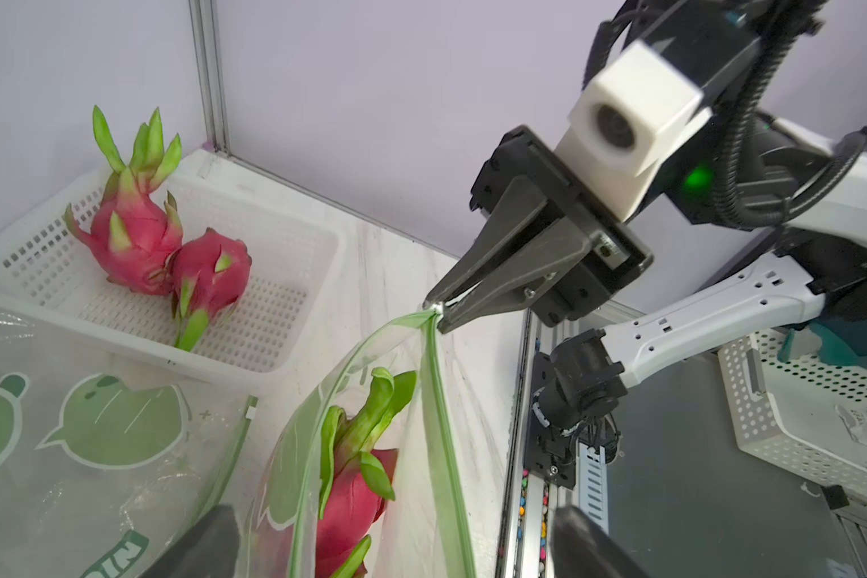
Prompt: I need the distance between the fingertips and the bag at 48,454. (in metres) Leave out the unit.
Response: 0.371

